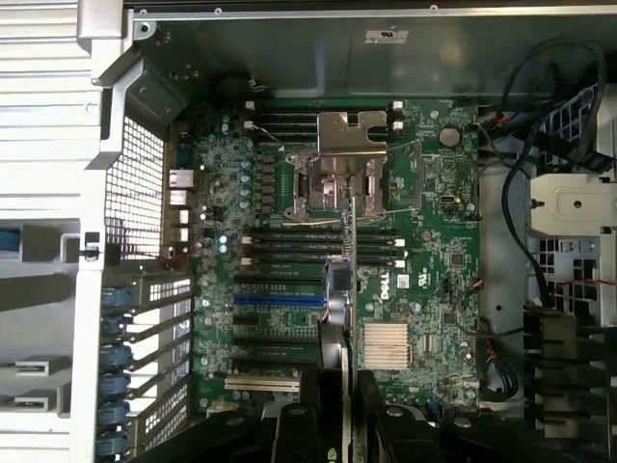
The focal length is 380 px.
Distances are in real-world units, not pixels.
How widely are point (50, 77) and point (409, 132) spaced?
16.14 inches

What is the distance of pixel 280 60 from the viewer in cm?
32.0

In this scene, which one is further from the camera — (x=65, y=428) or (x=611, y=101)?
(x=65, y=428)

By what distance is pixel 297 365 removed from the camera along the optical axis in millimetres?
376

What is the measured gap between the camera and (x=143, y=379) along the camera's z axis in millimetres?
292

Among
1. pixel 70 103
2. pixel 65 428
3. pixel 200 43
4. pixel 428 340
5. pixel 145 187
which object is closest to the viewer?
pixel 200 43

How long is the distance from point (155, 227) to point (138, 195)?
4.3 centimetres

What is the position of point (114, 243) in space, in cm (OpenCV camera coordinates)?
(-13.1, 0.5, 25.6)

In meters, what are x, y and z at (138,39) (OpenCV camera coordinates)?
(-0.112, -0.131, 0.249)

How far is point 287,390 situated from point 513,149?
0.327 m

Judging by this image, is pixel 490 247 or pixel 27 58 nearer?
pixel 490 247

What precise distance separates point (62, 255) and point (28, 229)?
1.97 inches

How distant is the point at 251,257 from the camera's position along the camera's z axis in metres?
0.381

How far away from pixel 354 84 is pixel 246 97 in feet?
0.360

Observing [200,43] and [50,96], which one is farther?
[50,96]

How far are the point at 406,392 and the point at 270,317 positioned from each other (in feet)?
0.500

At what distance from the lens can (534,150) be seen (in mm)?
380

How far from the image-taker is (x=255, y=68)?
0.338m

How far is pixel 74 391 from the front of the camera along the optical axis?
0.772 feet

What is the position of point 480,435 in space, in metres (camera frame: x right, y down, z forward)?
(0.043, 0.049, 0.093)

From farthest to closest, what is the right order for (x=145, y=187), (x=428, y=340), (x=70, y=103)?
(x=70, y=103) → (x=428, y=340) → (x=145, y=187)

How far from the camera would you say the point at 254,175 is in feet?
1.278

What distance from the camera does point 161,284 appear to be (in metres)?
0.319
